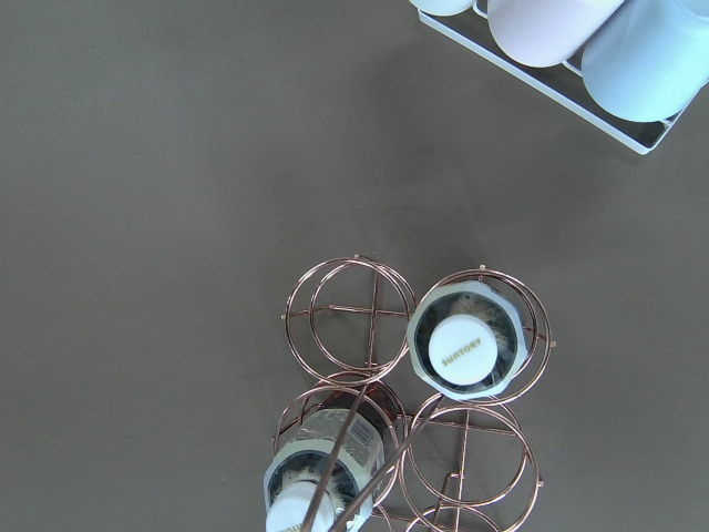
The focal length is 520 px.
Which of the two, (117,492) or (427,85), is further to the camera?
(117,492)

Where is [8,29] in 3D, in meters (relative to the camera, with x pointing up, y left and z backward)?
(0.256, 0.371, -0.547)

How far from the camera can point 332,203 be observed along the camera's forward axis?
18.67 inches

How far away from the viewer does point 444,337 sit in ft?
0.998

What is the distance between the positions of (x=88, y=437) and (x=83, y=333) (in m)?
0.104

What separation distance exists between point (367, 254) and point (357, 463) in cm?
19.0

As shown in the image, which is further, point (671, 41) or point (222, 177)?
point (222, 177)

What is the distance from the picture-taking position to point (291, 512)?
11.50 inches

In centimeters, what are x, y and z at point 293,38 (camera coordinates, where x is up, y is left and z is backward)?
(21.7, 5.8, -48.5)

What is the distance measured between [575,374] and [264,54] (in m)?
0.402

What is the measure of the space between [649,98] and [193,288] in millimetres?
406

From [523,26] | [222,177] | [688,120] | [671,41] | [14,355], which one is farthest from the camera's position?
[14,355]

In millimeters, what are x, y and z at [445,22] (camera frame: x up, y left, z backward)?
(217, -80, -454)

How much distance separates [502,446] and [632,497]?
109mm

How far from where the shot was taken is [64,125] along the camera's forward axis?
53.0 centimetres

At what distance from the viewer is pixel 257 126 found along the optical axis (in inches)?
19.28

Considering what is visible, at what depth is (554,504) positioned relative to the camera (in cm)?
43.1

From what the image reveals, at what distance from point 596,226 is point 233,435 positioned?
1.229ft

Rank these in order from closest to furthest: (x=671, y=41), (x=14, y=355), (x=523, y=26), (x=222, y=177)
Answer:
1. (x=671, y=41)
2. (x=523, y=26)
3. (x=222, y=177)
4. (x=14, y=355)

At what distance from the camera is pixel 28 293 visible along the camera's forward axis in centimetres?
53.3

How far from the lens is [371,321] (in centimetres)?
46.2

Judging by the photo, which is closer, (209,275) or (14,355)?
(209,275)

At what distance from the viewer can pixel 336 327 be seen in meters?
0.471
